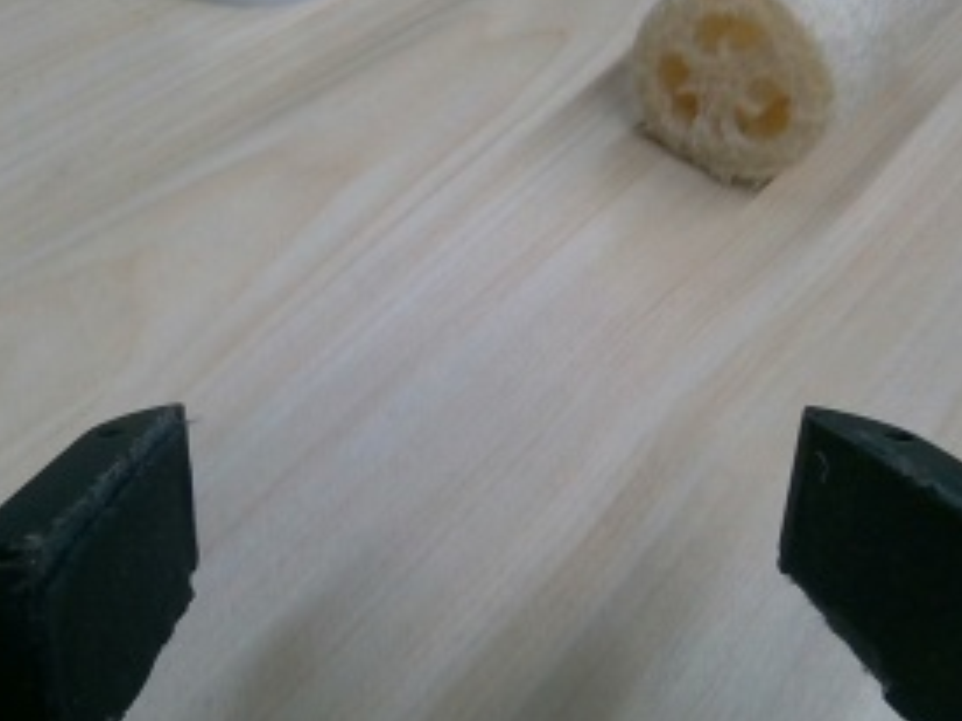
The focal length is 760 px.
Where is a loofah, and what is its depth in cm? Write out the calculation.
Location: (760, 57)
Edge pixels: (634, 80), (883, 80)
Size in pixels = 883 - 634 = 249 px
Physical size ≈ 5.1 cm
Depth = focal length × physical size / size in pixels = 760 × 5.1 / 249 = 15.6 cm
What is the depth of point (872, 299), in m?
0.165
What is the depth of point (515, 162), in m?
0.182
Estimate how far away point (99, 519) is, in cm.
7.2
